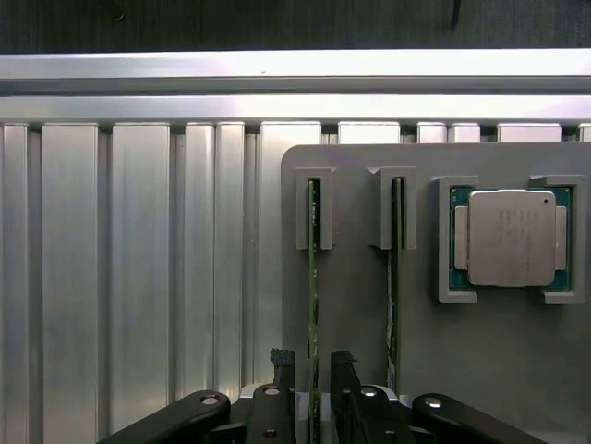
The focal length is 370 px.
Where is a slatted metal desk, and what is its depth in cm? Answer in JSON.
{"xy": [138, 277], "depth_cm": 19.2}
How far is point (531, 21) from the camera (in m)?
1.00
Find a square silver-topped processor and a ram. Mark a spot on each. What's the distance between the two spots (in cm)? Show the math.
Square silver-topped processor: pixel (512, 239), depth: about 16.1 cm
Ram: pixel (313, 277), depth: about 16.2 cm
Gap in the image plane: about 9.1 cm
Depth gap = 16.2 - 16.1 = 0.1 cm
Straight-line distance = sqrt(gap in the image plane^2 + depth gap^2) = sqrt(9.1^2 + 0.1^2) = 9.1 cm
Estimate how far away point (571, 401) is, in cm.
17.5
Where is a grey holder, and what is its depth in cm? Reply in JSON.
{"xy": [359, 319], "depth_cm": 17.8}
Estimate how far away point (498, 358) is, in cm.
17.5
